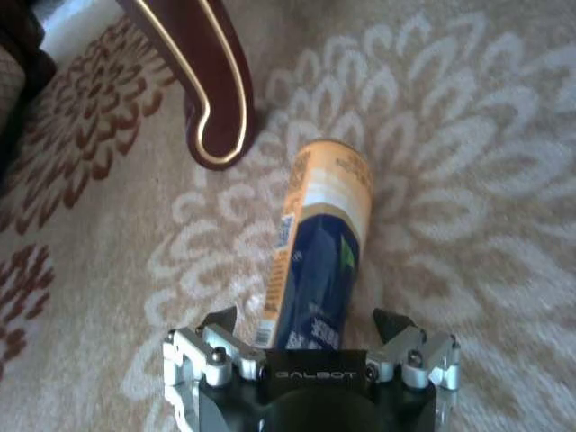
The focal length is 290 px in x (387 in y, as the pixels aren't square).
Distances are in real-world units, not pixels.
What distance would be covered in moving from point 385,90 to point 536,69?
0.121 meters

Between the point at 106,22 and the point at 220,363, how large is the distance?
101.3 cm

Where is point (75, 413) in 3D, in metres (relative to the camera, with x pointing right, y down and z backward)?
(-0.207, 0.139, -0.275)

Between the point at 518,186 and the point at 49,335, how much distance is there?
18.94 inches

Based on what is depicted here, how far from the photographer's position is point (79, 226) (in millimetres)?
421

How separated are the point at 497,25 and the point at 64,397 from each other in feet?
1.651

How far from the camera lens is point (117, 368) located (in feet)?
0.913

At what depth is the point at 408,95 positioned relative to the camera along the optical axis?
28.2cm

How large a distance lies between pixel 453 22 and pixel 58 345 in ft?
1.655

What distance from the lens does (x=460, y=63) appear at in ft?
0.901

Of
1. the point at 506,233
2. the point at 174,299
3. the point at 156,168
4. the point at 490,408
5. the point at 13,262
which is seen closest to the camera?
the point at 490,408

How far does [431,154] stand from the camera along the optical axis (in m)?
0.244

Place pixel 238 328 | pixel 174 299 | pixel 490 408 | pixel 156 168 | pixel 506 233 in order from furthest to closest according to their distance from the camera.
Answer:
pixel 156 168 → pixel 174 299 → pixel 238 328 → pixel 506 233 → pixel 490 408

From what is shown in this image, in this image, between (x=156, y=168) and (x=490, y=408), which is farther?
(x=156, y=168)

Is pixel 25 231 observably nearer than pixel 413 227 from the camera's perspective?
No

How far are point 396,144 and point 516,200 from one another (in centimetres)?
9.6

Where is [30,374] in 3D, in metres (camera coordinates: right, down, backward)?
(-0.293, 0.131, -0.324)

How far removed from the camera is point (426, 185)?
23.4 centimetres

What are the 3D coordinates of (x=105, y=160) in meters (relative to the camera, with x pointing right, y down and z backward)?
(-0.307, -0.071, -0.478)

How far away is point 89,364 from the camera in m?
0.295

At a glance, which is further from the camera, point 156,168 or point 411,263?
point 156,168

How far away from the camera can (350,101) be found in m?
0.310

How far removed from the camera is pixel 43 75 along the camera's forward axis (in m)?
0.799
